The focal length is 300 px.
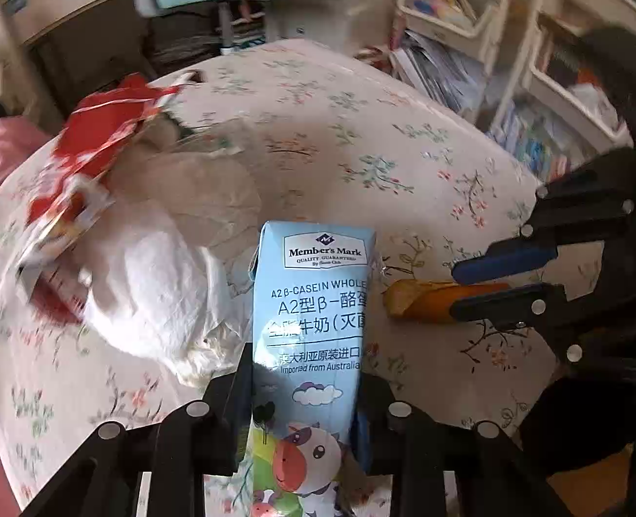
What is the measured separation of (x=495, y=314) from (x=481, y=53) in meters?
0.786

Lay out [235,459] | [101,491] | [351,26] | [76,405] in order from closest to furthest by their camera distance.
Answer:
[101,491]
[235,459]
[76,405]
[351,26]

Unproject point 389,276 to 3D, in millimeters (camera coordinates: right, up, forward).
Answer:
(43, -11, 177)

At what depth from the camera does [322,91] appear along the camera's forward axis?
29.2 centimetres

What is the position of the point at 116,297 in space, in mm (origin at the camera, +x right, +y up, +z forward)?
(-90, -16, 112)

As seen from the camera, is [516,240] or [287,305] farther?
[516,240]

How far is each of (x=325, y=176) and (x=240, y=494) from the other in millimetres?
212

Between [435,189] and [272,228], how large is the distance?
154mm

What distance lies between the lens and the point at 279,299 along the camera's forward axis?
0.104 m

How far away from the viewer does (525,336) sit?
15.3 cm

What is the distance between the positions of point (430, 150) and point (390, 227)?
0.333 ft

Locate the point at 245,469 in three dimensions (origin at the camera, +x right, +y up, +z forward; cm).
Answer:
(-3.4, -10.2, 11.7)

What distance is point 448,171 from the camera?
0.745 feet

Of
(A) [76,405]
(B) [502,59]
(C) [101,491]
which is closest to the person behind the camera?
(C) [101,491]

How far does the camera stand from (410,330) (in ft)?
0.522

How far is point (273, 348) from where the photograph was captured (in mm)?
100

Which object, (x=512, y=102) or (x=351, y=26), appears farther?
(x=351, y=26)

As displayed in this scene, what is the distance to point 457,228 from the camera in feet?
0.646

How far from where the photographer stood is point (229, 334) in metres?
0.132

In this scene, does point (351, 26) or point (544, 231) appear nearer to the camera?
point (544, 231)

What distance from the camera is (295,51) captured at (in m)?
0.358

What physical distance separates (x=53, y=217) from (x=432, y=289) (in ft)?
0.595
